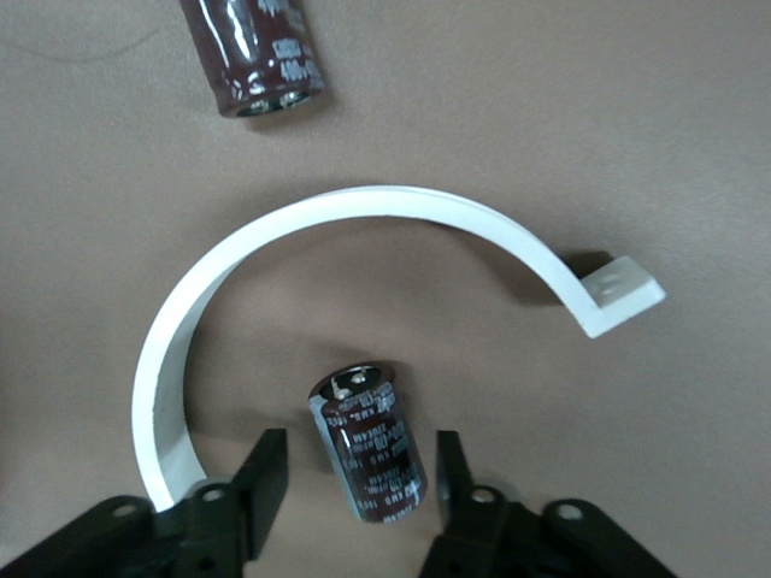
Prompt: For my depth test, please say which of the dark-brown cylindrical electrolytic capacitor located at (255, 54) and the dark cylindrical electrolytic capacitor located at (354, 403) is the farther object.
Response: the dark cylindrical electrolytic capacitor

